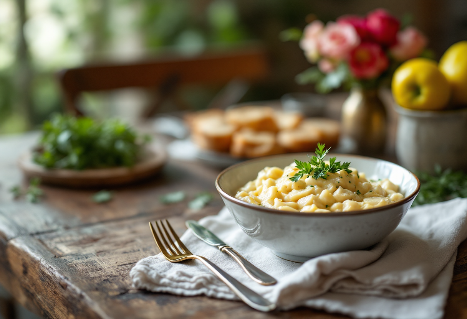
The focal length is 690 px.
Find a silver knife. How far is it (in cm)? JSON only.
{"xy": [231, 252], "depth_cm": 63.7}
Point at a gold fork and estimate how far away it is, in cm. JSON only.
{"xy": [183, 254], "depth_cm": 64.8}
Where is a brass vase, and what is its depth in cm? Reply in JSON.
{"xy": [365, 120], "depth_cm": 98.0}
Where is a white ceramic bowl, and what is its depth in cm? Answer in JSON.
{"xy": [315, 226], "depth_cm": 58.0}
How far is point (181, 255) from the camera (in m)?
0.645
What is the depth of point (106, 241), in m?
0.704
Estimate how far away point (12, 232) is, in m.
0.733
